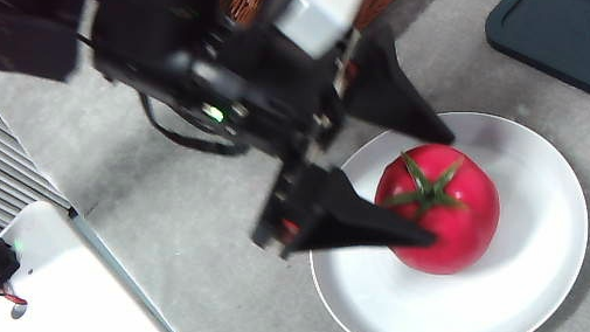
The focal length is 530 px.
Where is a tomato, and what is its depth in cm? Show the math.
Location: (437, 208)
Edges: (418, 147), (462, 269)
Span in pixels = √((462 - 418)² + (269 - 147)²) = 130 px
Physical span ≈ 7.8 cm
Depth = focal length × physical span / span in pixels = 530 × 7.8 / 130 = 31.8 cm
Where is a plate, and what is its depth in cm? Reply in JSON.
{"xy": [519, 295], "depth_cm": 33.4}
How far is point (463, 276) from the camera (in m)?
0.352
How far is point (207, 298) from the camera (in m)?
0.422
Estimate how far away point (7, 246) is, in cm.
51.7
